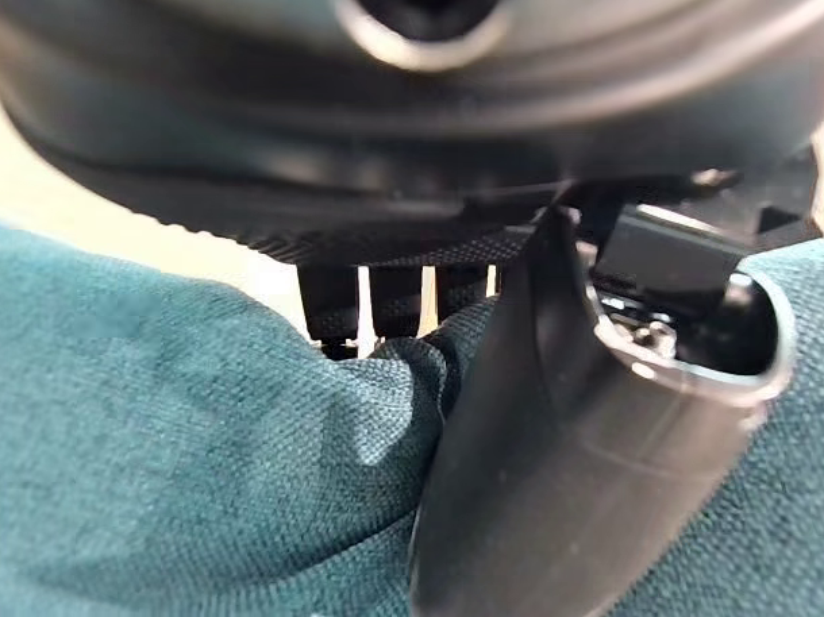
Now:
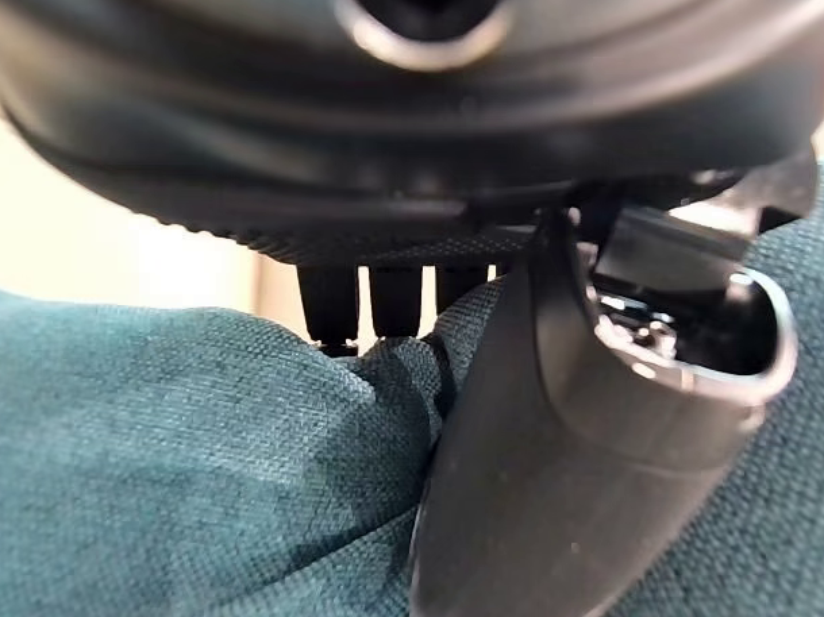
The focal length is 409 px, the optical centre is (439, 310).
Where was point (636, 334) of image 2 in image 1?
on the gripper
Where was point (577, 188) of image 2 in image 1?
on the gripper
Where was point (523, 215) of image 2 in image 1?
on the gripper
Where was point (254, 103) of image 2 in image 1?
on the gripper
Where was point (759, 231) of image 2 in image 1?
on the gripper
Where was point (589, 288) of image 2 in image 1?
on the gripper
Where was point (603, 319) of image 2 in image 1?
on the gripper
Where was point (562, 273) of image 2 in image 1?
on the gripper
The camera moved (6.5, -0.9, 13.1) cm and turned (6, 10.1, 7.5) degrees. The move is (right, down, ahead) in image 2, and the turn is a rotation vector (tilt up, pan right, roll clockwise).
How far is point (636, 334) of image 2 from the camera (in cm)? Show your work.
Match in image 1: it moves with the camera, so can't triangulate
Depth ≈ 6.5 cm
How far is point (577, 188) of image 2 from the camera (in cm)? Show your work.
Match in image 1: it moves with the camera, so can't triangulate
Depth ≈ 6.3 cm
